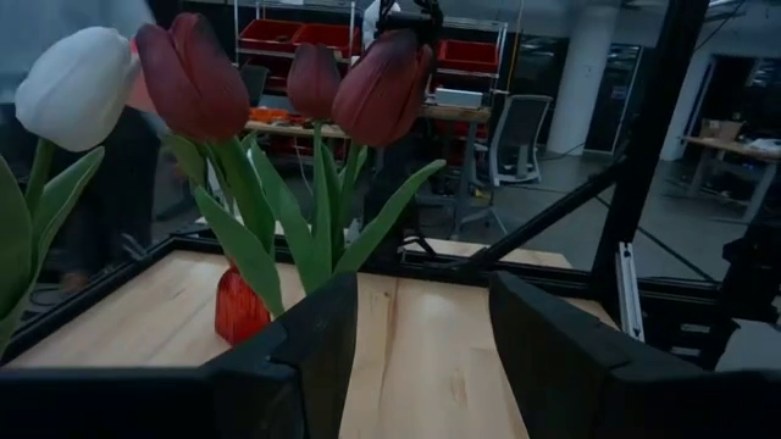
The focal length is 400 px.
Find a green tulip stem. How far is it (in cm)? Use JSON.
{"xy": [44, 153], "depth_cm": 14.7}
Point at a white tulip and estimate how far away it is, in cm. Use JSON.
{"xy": [75, 89], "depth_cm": 13.7}
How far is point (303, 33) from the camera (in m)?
3.540
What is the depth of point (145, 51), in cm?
14.4
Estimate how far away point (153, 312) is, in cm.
51.6
